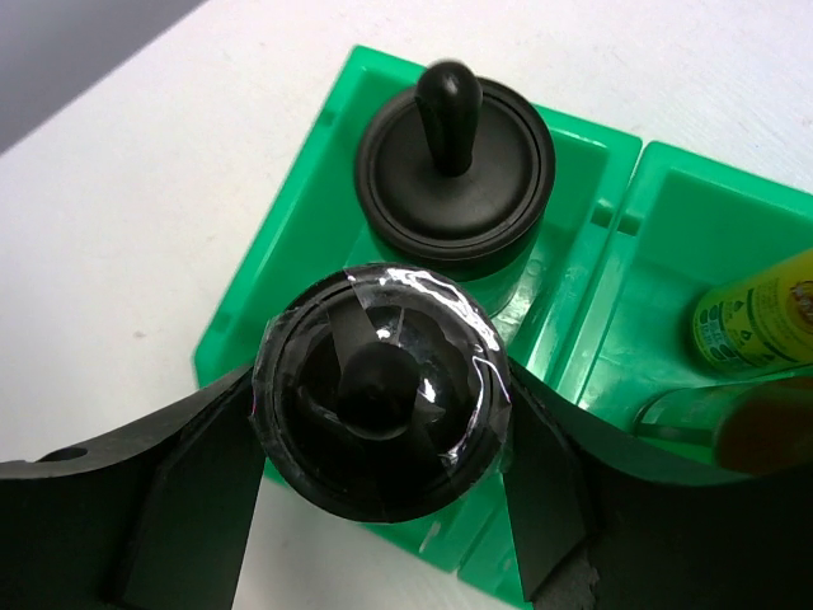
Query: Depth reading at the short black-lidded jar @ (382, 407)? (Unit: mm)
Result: 93
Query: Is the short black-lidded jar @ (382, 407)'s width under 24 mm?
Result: Nope.
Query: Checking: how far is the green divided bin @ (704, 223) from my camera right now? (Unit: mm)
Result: 191
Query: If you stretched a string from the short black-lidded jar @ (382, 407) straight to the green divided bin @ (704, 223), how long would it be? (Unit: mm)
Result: 163
